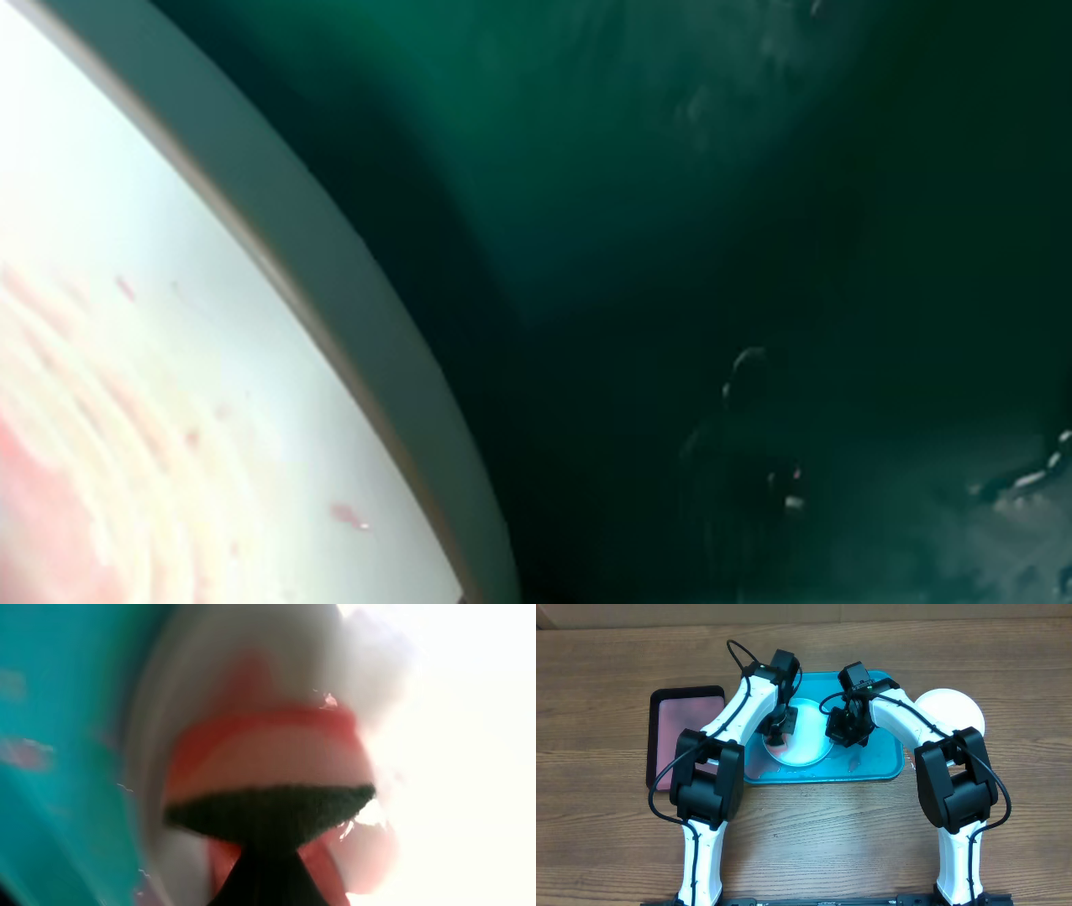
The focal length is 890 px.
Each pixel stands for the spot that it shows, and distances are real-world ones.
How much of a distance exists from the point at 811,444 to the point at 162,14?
0.072 metres

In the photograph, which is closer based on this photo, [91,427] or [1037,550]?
[1037,550]

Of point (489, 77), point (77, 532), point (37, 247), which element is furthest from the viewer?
point (77, 532)

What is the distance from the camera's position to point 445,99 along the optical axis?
7.6cm

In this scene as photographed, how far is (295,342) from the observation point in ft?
0.295

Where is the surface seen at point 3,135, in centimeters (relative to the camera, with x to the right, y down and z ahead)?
(-5.6, -1.7, 9.1)

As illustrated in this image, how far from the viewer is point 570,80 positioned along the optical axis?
0.072 m

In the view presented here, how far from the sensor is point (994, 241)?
6.7 centimetres

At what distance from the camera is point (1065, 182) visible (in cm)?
6.3

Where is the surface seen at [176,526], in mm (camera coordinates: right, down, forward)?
(-45, 28, 109)

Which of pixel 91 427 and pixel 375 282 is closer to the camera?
pixel 375 282

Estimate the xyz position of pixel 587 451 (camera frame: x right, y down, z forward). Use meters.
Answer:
(0.005, 0.015, 0.088)

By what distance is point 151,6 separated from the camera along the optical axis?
8.2 cm

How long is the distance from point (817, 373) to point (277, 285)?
1.93 inches

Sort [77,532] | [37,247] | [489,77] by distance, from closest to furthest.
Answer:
[489,77], [37,247], [77,532]

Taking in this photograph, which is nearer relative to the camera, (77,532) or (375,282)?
(375,282)

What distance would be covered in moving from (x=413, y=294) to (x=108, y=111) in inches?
1.37

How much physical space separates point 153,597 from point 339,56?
0.081 meters

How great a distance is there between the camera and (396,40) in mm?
76

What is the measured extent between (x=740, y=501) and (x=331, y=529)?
0.046 meters

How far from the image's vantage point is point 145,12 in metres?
0.082

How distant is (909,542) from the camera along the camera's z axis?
8.0 centimetres
